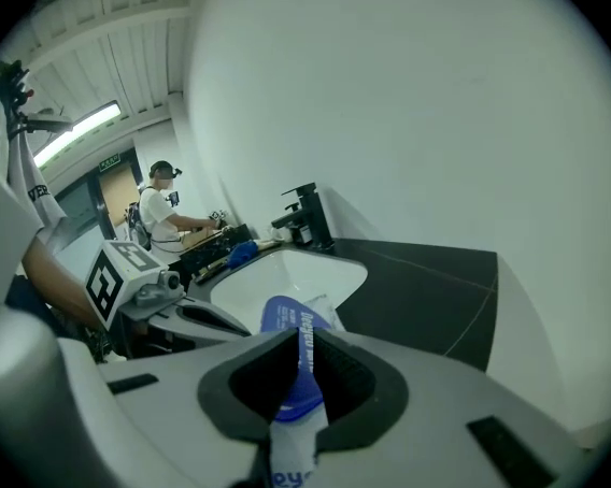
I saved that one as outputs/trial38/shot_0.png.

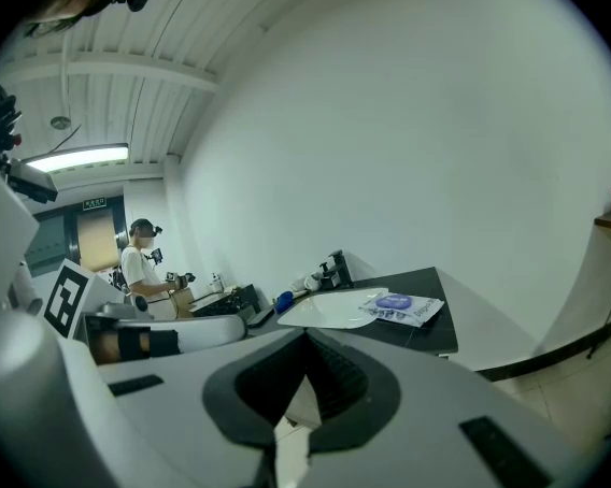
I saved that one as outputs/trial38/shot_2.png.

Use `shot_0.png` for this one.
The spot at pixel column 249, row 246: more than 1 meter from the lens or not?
No.
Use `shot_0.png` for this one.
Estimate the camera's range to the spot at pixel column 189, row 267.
About 0.97 meters.
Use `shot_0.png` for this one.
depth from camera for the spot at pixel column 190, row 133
About 1.60 meters.
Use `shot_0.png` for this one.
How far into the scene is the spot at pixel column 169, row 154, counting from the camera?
About 1.71 meters.
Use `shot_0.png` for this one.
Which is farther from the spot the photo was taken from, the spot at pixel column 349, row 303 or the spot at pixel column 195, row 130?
The spot at pixel column 195, row 130.
